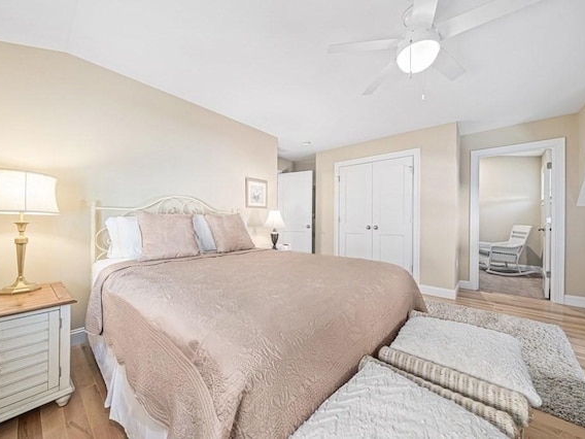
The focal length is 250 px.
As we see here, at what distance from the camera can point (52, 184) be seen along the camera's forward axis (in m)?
1.67

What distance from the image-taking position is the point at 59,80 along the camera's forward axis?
203 cm

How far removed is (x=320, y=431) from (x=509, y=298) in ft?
13.7

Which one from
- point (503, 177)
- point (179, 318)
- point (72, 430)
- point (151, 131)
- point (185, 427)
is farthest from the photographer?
point (503, 177)

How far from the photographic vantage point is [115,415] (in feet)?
4.15

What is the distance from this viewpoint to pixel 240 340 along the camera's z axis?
2.62 ft

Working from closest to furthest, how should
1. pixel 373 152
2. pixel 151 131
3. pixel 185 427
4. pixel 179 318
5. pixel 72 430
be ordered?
pixel 185 427 < pixel 179 318 < pixel 72 430 < pixel 151 131 < pixel 373 152

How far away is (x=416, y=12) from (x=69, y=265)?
3.12 metres

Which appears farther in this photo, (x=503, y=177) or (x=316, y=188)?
(x=503, y=177)

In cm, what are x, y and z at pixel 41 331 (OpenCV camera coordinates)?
(-144, 64, 138)

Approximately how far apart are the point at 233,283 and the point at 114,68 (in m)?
2.43

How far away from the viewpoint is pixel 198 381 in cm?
78

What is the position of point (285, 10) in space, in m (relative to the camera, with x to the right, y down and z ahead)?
(-0.05, -1.38, 1.65)

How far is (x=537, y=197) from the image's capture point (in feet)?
19.1

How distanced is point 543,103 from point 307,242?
3.81 metres

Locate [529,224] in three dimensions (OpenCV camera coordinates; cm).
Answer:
(533, 10, 590)

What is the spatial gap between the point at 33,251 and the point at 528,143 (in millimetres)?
5748

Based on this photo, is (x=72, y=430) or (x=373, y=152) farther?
(x=373, y=152)

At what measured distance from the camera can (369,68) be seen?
2284mm

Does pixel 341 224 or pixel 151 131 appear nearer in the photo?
pixel 151 131

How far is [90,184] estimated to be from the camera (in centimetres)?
218

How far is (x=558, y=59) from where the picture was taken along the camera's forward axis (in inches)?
86.9

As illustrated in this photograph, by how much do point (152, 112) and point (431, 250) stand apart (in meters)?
4.06
